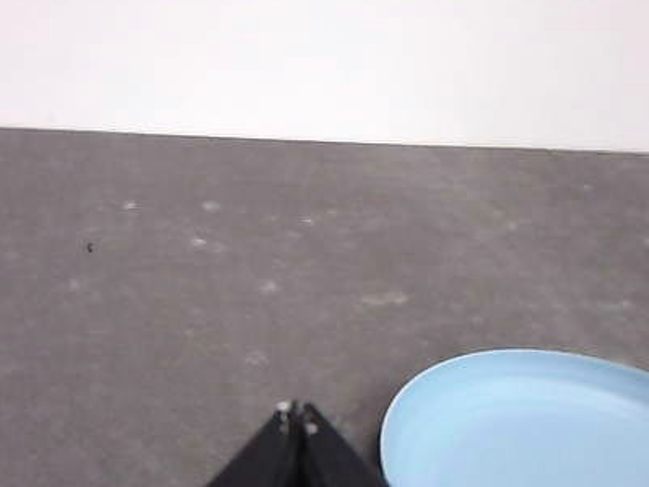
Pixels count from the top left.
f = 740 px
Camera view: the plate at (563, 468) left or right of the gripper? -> right
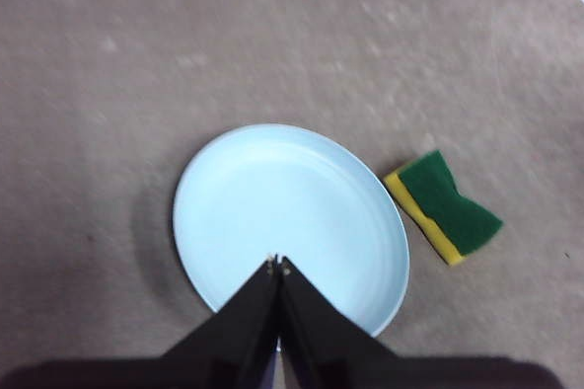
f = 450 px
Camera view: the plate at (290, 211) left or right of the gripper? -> right
